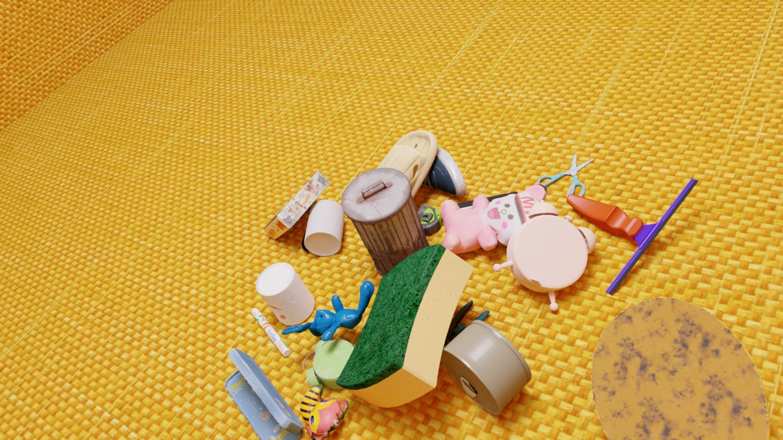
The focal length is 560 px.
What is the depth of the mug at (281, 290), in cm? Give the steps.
Edge pixels: (266, 267), (305, 320)
Actual size parallel to the image plane ≈ 13.0 cm
Size in the image = √((305 - 266)² + (320 - 267)²) = 66 px
Distance = focal length × actual size / size in the image = 560 × 13.0 / 66 = 110.3 cm
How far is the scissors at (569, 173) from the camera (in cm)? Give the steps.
Edge pixels: (537, 180), (585, 191)
Actual size parallel to the image plane ≈ 10.2 cm
Size in the image = √((585 - 537)² + (191 - 180)²) = 49 px
Distance = focal length × actual size / size in the image = 560 × 10.2 / 49 = 116.6 cm
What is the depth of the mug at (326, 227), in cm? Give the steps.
Edge pixels: (323, 199), (323, 256)
Actual size parallel to the image plane ≈ 12.5 cm
Size in the image = 256 - 199 = 57 px
Distance = focal length × actual size / size in the image = 560 × 12.5 / 57 = 122.8 cm
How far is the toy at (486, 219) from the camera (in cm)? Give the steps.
Edge pixels: (440, 211), (546, 193)
Actual size parallel to the image plane ≈ 20.9 cm
Size in the image = √((546 - 440)² + (211 - 193)²) = 108 px
Distance = focal length × actual size / size in the image = 560 × 20.9 / 108 = 108.4 cm
